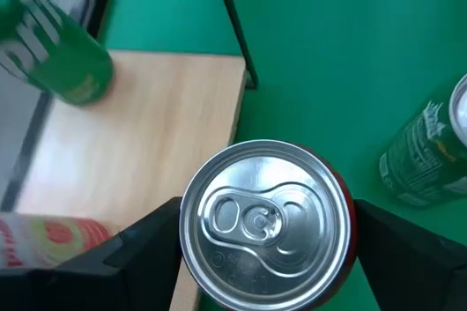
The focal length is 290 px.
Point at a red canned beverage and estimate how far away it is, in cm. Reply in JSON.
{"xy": [269, 223], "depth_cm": 8.8}
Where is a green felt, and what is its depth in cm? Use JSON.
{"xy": [355, 57], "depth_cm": 28.1}
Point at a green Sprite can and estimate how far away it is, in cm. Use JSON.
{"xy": [450, 159], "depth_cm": 14.2}
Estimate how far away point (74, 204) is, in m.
0.25
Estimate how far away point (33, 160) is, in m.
0.28
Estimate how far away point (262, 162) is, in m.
0.09
